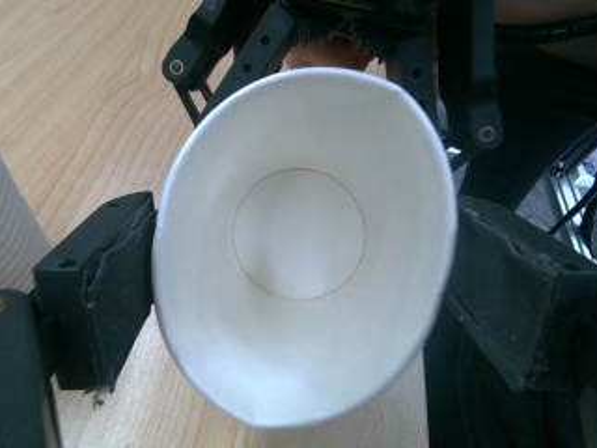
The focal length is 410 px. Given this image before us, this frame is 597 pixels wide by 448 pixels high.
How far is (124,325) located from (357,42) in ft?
0.38

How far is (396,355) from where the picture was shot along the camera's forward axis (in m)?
0.09

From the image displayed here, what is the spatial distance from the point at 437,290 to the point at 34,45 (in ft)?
1.25

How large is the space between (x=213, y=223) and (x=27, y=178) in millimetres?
202

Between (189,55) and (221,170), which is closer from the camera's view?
(221,170)

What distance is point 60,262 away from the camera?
2.67 inches

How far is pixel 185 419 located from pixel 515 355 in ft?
0.49

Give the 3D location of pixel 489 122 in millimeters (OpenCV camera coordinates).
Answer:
(60, -32, 132)

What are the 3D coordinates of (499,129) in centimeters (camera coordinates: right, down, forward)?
(6.3, -3.0, 13.1)

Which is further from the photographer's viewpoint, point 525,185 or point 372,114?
point 525,185

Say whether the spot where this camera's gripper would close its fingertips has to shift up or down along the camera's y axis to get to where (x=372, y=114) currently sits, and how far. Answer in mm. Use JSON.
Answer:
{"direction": "up", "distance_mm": 32}

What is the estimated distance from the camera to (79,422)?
169 mm

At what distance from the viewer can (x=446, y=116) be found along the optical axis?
0.14 meters

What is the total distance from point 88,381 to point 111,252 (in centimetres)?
2.4

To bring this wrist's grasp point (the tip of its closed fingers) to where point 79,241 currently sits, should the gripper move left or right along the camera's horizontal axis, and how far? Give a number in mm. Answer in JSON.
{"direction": "left", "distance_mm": 45}

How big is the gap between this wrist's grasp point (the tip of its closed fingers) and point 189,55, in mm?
72

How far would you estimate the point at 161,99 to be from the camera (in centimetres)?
30.7

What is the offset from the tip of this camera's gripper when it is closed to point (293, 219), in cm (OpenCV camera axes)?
(-0.5, -0.8, 0.5)

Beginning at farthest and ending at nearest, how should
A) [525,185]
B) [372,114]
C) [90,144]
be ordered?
[525,185] → [90,144] → [372,114]

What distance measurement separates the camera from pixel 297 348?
103mm

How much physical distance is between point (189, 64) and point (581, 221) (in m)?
1.63

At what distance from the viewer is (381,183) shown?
0.344ft

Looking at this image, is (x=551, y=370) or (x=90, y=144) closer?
(x=551, y=370)

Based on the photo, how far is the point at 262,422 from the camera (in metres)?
0.09

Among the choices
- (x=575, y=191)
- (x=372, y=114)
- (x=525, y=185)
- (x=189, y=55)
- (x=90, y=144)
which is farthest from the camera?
(x=575, y=191)

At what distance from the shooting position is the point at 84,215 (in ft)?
0.76

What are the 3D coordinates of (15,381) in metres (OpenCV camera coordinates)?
(-0.038, 0.021, 0.051)
